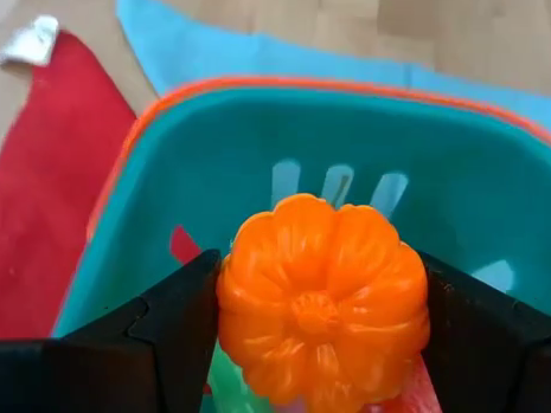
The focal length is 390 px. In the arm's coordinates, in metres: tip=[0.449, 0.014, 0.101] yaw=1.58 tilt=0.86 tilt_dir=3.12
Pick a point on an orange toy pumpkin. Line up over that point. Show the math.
Orange toy pumpkin: at (321, 301)
Going straight down, the gripper lands at: (317, 271)
Error right in the image ≈ -0.001 m
Error up in the image ≈ -0.014 m
Image right, in the arm's axes = (cos(yaw), sin(yaw)) = (cos(1.58), sin(1.58)) = (-0.009, 1.000)
Image up, in the arm's axes = (-sin(yaw), cos(yaw)) = (-1.000, -0.009)
Move = error right × image right + error up × image up = -0.001 × (-0.009, 1.000) + (-0.014) × (-1.000, -0.009) = (0.014, -0.001) m
Target = tip + move = (0.449, 0.014) + (0.014, -0.001) = (0.463, 0.013) m
Length of the move = √(0.014² + (-0.001)²) = 0.014 m
Already lined up (within 0.02 m)? 0.014 < 0.02, so yes
